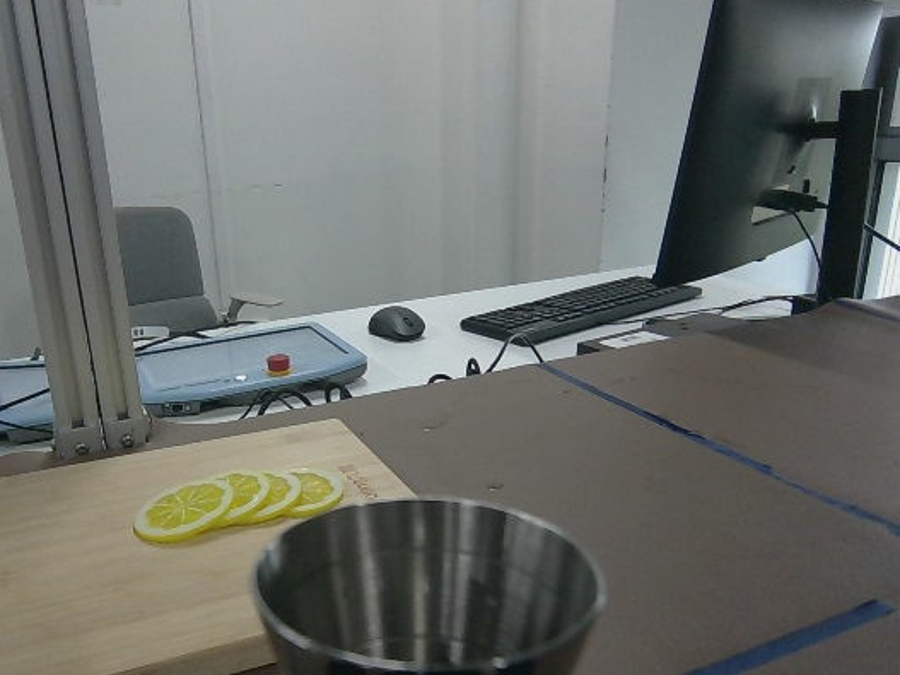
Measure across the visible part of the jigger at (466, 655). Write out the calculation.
Real size ≈ 3.8 cm
Edge pixels: (275, 655), (578, 655)
Apparent size = 578 - 275 = 303 px
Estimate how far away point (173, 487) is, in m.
0.503
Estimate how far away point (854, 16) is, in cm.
97.4
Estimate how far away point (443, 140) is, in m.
2.755
